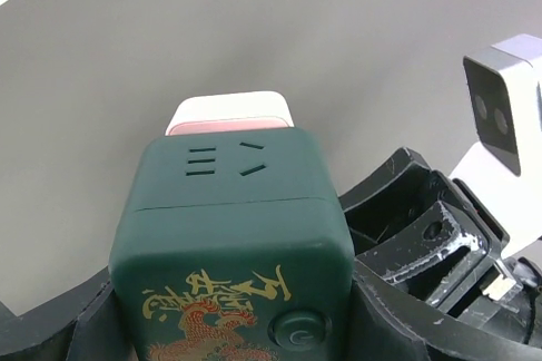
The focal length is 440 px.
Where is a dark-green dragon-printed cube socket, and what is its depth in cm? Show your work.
Pixel: (232, 259)
Edges: (110, 265), (353, 253)
Apparent size = √((353 − 110)² + (265 − 253)²) = 243 px
True size ≈ 5.6 cm
Depth = focal length × true size / apparent size = 440 × 5.6 / 243 = 10.1 cm
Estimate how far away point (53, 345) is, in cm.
7.3
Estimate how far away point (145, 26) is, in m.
0.331
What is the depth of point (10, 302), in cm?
29.6
